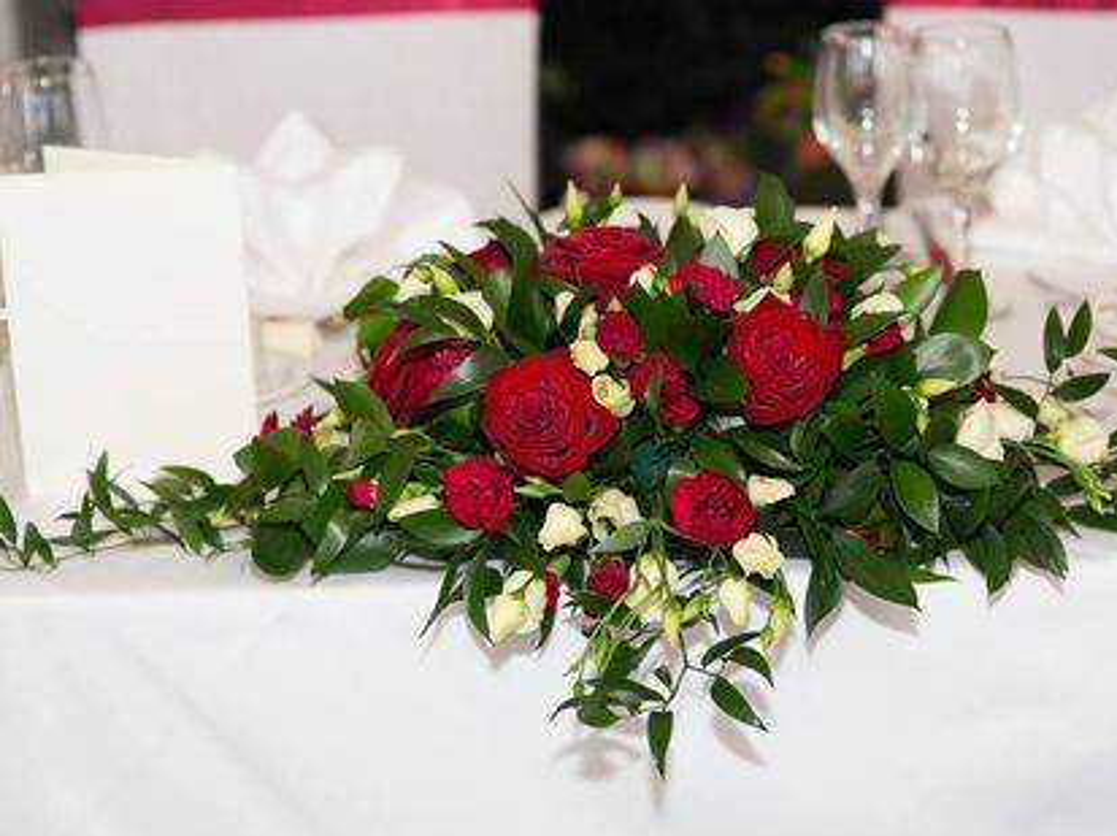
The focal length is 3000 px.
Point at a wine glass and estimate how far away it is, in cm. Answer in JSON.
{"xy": [964, 112], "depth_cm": 217.2}
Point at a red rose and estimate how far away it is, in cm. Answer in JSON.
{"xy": [544, 415], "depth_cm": 157.1}
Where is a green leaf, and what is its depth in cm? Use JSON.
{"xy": [436, 528], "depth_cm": 161.5}
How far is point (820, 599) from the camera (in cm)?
160.9
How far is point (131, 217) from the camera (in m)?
1.767
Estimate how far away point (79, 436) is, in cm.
178.2
